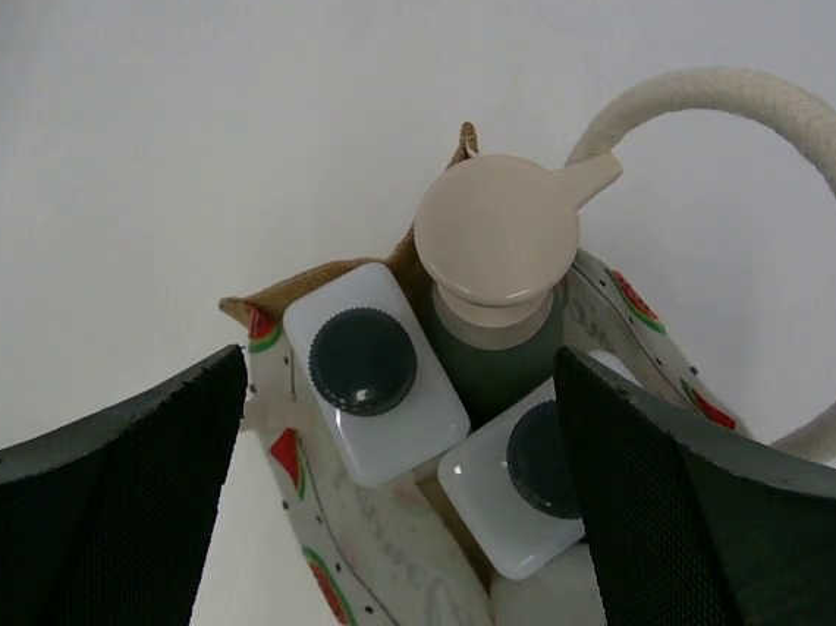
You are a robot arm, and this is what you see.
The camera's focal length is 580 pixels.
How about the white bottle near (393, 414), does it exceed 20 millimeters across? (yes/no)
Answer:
Yes.
